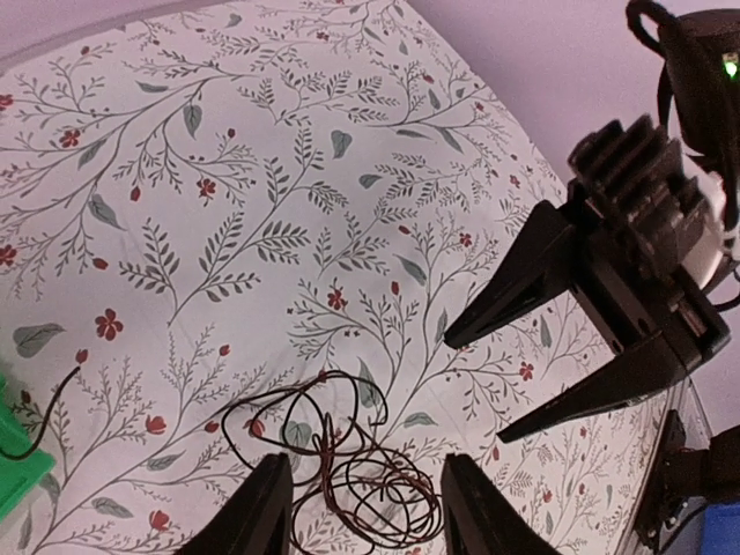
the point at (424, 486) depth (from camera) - 23.3 centimeters.
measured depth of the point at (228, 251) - 23.3 centimeters.
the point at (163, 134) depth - 23.8 centimeters.
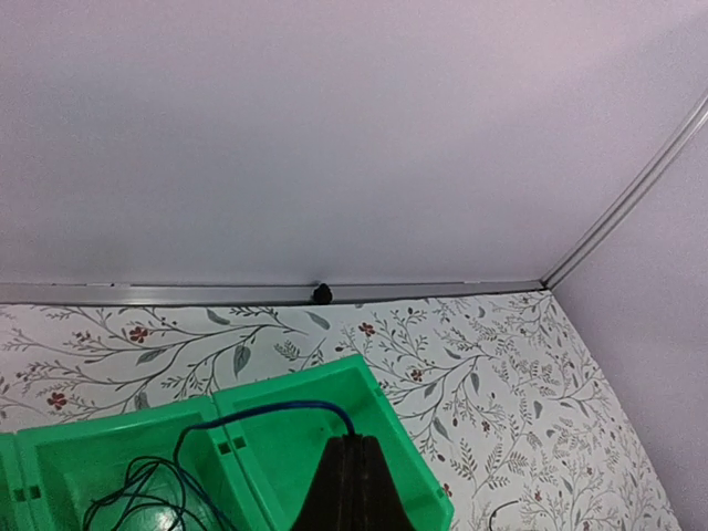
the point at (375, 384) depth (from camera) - 26.9 centimeters.
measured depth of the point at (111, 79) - 18.5 centimeters.
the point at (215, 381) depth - 29.2 centimeters.
